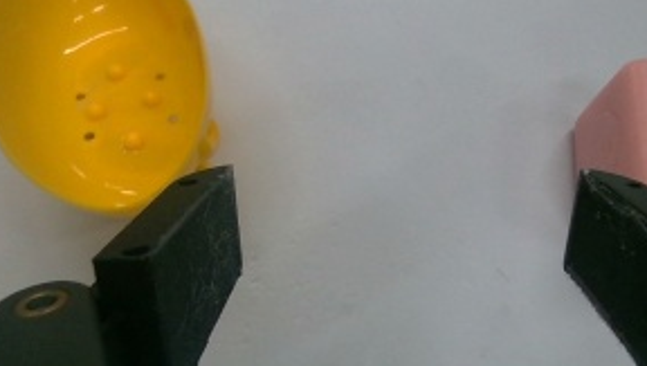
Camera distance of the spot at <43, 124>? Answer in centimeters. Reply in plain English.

From where the picture was taken, the spot at <43, 124> is about 19.1 cm away.

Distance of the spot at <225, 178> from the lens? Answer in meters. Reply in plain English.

The spot at <225, 178> lies at roughly 0.103 m from the camera.

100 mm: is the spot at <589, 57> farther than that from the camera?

Yes

